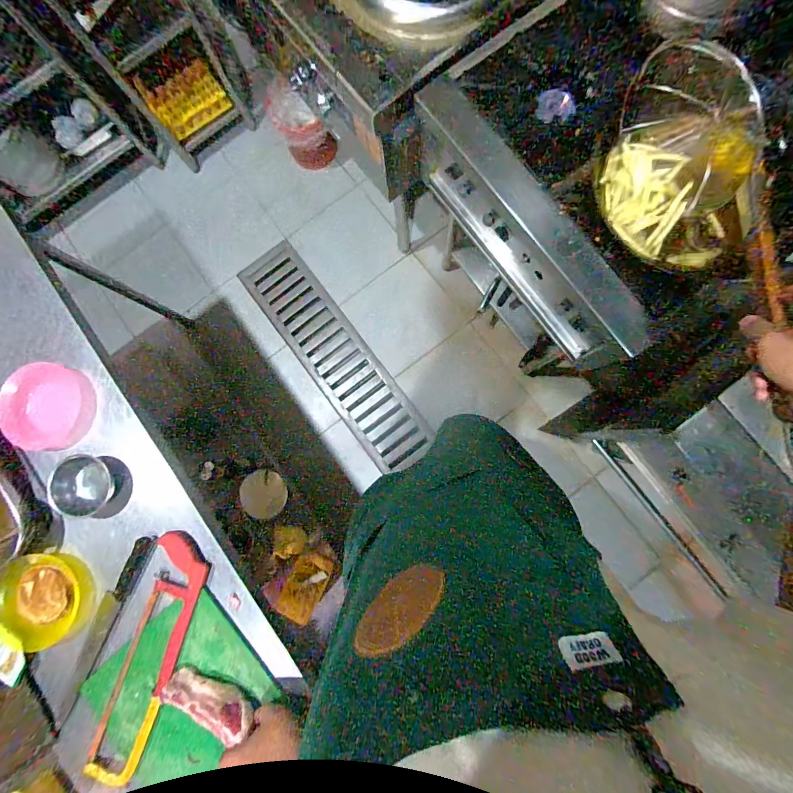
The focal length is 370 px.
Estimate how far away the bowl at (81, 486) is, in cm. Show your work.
Edges: (47, 486), (115, 486)
True span across the line of sight: about 13.4 cm
Span in pixels = 115 - 47 = 68 px
Depth = focal length * true span / span in pixels = 370 * 13.4 / 68 = 72.9 cm
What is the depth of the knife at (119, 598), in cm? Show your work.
Edges: (157, 539), (65, 716)
True span across the line of sight: about 39.1 cm
Span in pixels = sqrt((157 - 65)^2 + (716 - 539)^2) = 199 px
Depth = focal length * true span / span in pixels = 370 * 39.1 / 199 = 72.7 cm
